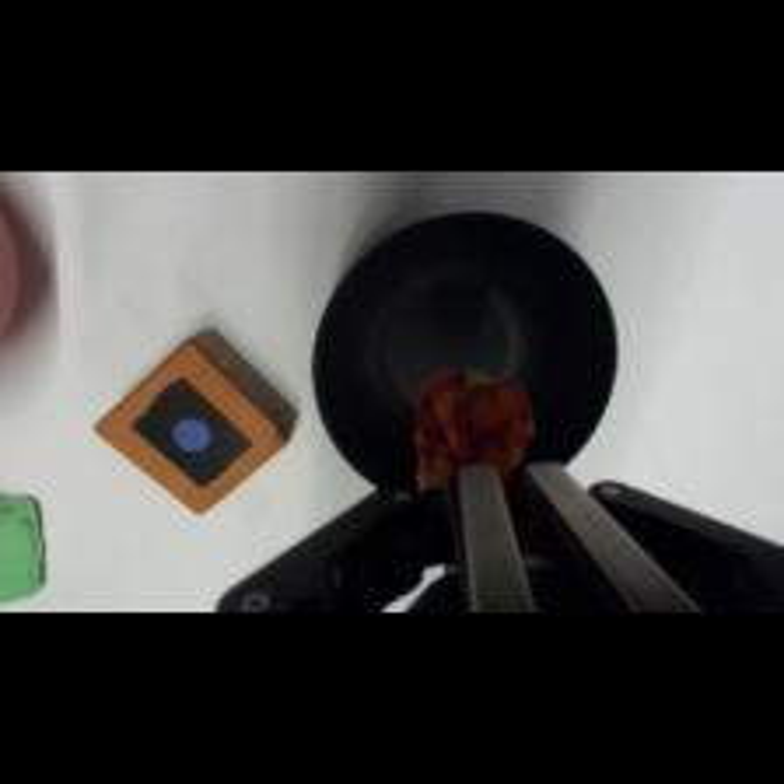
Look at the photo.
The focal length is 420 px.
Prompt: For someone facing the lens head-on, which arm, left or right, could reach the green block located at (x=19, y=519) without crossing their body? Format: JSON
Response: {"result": "right"}

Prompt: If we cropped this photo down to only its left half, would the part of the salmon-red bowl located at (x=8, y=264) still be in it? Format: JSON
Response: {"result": "yes"}

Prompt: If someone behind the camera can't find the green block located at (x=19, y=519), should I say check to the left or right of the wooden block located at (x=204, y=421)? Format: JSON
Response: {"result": "left"}

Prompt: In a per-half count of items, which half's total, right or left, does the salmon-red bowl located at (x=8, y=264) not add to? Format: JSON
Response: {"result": "right"}

